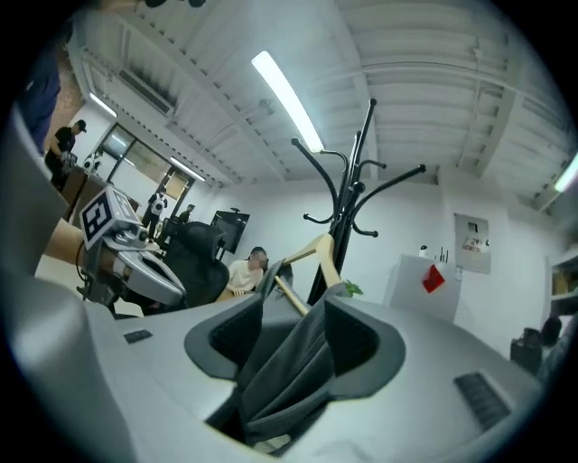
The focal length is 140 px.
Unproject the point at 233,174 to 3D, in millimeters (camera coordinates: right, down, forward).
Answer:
(-1611, -1581, 3501)

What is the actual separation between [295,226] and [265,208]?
89.8 centimetres

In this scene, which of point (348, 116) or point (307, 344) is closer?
point (307, 344)

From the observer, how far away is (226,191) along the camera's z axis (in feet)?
13.24

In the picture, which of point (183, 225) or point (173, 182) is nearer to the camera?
point (183, 225)

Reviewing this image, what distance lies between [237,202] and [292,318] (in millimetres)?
3521

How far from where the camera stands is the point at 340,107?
1.14 m

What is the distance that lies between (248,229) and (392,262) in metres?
2.39

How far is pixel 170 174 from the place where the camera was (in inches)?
129.32

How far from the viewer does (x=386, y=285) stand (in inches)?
46.25

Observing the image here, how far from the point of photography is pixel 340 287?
6.91 inches

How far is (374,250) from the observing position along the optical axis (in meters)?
1.39

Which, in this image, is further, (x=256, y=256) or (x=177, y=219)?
(x=177, y=219)

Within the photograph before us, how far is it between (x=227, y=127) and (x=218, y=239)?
245.0 centimetres

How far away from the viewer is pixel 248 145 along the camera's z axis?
89.15 inches

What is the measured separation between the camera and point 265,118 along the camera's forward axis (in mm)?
1604

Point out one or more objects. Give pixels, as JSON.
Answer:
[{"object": "garment", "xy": [290, 371]}]

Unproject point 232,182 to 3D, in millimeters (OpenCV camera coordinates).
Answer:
(-1692, -1397, 3658)
